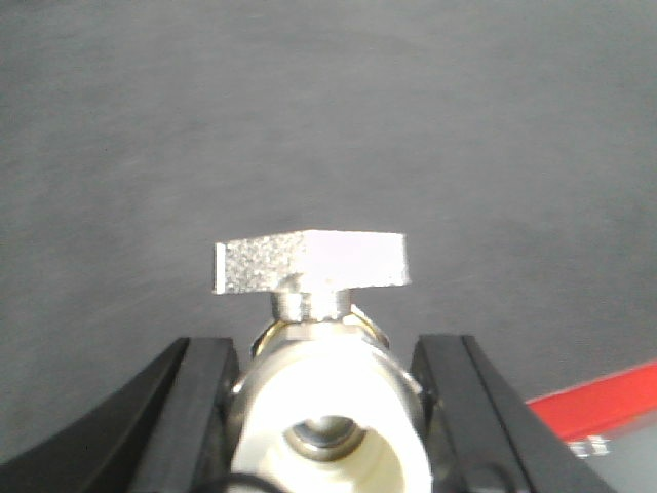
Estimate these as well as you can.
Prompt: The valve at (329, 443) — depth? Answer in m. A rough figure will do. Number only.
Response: 0.11

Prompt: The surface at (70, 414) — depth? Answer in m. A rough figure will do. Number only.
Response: 0.40

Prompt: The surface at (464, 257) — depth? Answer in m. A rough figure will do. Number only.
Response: 0.45

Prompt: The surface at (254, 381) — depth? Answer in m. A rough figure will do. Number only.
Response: 0.10

